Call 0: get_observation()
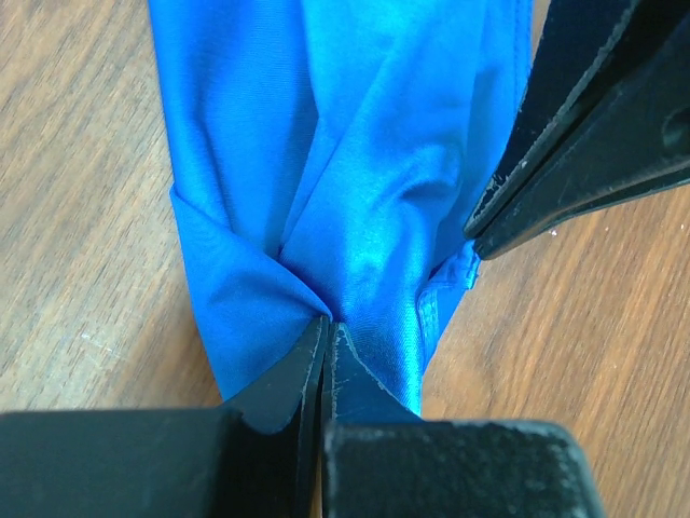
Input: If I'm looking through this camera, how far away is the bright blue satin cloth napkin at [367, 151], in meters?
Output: Depth: 0.152 metres.
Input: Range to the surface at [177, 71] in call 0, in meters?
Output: The camera is 0.139 metres from the surface at [177, 71] in call 0.
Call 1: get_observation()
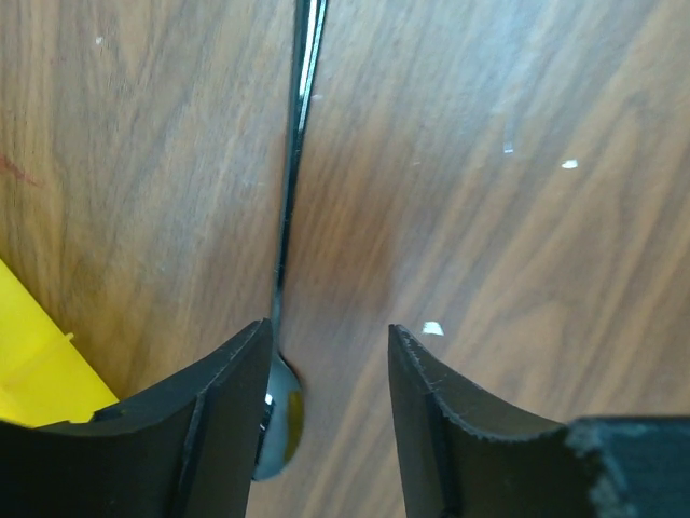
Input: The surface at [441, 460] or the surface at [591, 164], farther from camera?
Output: the surface at [591, 164]
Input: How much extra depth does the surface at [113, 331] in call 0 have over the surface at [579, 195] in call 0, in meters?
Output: Around 0.044 metres deeper.
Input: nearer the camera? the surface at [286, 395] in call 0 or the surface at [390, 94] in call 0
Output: It looks like the surface at [286, 395] in call 0 is nearer.
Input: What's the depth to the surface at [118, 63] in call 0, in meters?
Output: 0.137 metres from the camera.
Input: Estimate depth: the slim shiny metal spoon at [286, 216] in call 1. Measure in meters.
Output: Roughly 0.170 metres from the viewpoint.
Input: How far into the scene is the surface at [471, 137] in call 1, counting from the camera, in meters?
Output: Estimated at 0.162 metres.
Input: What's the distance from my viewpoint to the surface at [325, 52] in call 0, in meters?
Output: I'd estimate 0.152 metres.
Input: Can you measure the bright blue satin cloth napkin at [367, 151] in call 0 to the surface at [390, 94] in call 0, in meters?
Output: Just about 0.025 metres.
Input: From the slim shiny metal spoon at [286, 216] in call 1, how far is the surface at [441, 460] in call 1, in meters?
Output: Close to 0.122 metres.
